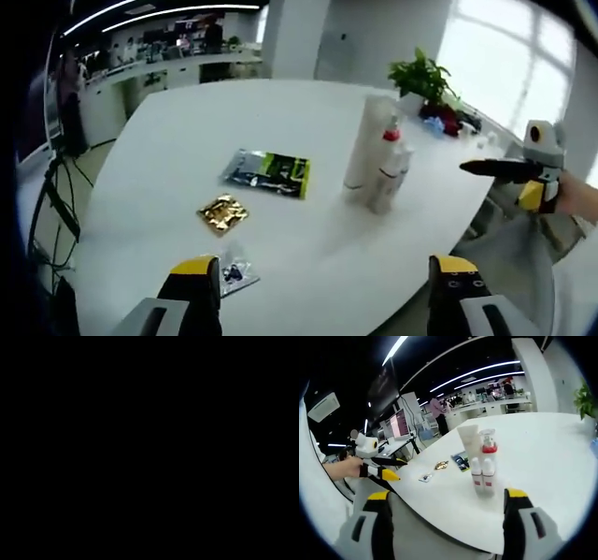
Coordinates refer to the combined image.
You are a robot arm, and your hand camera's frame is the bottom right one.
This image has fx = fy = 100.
Query: At what distance from the camera does the red collar seen at x=488, y=446 appear? Answer in millimetres. Answer in a sentence.
Result: In camera coordinates, the red collar seen at x=488, y=446 has a depth of 220 millimeters.
Query: Tell me the distance from the viewpoint to point x=383, y=504. Answer in millimetres. Answer in a sentence.
Result: Looking through the camera, point x=383, y=504 is about 66 millimeters away.
Query: Which lies at the greater depth: point x=496, y=428 or point x=395, y=379? Answer in a sentence.
Result: Between point x=496, y=428 and point x=395, y=379, the object deeper in the scene is point x=496, y=428.
Query: If you measured from the camera, would point x=429, y=494 or point x=439, y=517 be closer? Answer in a sentence.
Result: Checking point x=429, y=494 against point x=439, y=517, the one with less depth is point x=439, y=517.
Query: Estimate how far from the lens point x=435, y=474 is. Answer in millimetres. Answer in a sentence.
Result: Point x=435, y=474 appears at a camera distance of 422 millimeters.
Query: how far away is point x=437, y=420 from the camera in this shot
Answer in millimetres. Answer in a sentence.
Result: The depth of point x=437, y=420 is 3107 millimeters.
Query: Work out how far point x=439, y=517 is from the red collar seen at x=488, y=446. Answer in millimetres. Answer in a sentence.
Result: The segment joining point x=439, y=517 and the red collar seen at x=488, y=446 has a length of 230 millimeters.
Query: What's the length of the vector from point x=429, y=494 to point x=437, y=420? Answer in millimetres. Answer in a sentence.
Result: The actual distance between point x=429, y=494 and point x=437, y=420 is close to 2993 millimeters.
